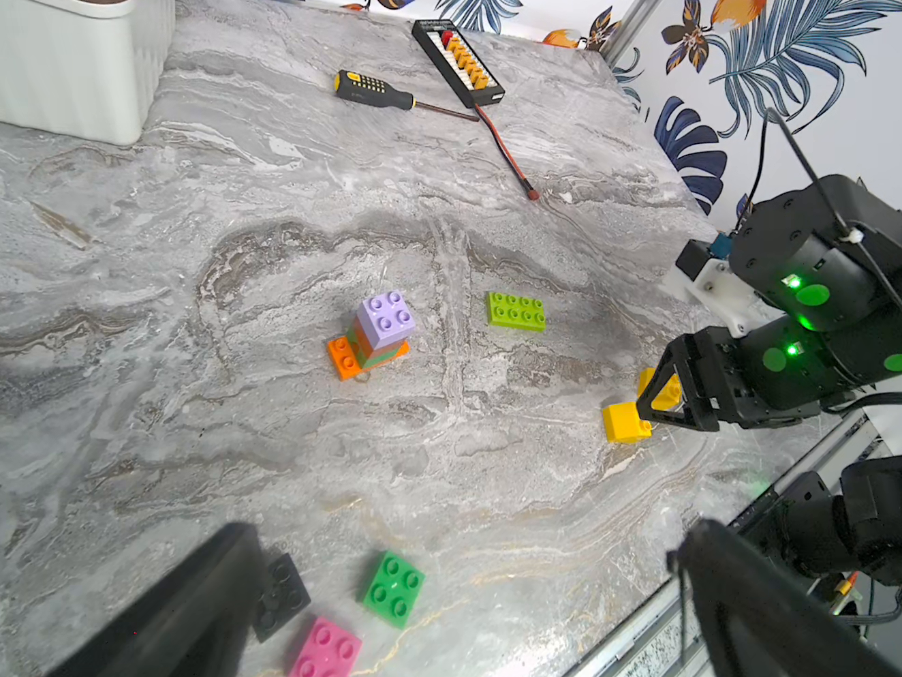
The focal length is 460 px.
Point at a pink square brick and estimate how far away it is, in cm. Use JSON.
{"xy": [324, 664], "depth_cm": 27.2}
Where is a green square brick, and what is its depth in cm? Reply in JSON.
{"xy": [397, 581], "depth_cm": 30.6}
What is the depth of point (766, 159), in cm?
75.7
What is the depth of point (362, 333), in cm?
35.5
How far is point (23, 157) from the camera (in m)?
0.35
